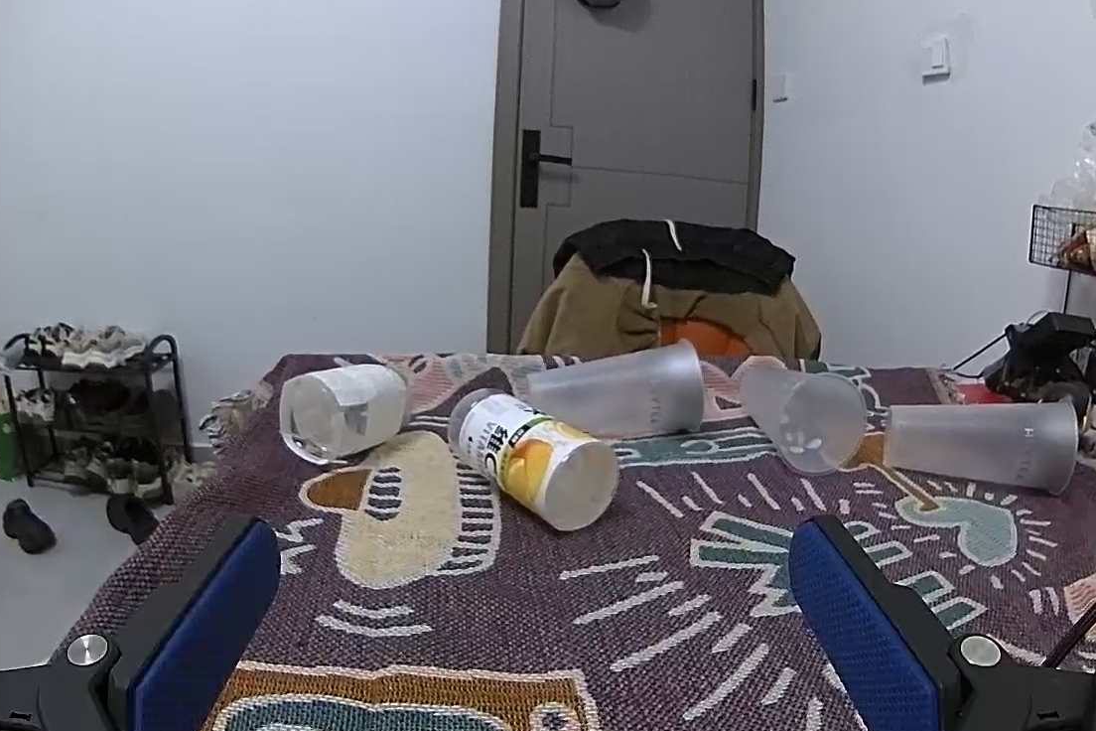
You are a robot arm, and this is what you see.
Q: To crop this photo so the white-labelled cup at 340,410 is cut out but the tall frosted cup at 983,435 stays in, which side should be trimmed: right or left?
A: left
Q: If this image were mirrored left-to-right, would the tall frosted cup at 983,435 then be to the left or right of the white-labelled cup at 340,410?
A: left
